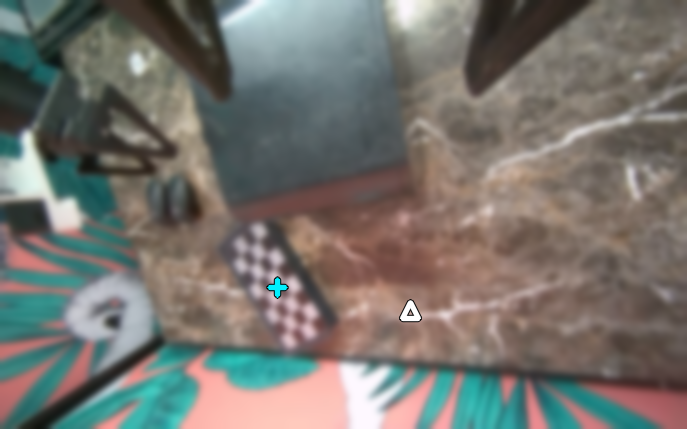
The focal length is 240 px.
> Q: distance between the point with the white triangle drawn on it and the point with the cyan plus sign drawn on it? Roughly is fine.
about 0.24 metres
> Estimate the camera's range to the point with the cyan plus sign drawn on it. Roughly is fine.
about 0.44 metres
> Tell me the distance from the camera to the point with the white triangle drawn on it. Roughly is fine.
about 0.41 metres
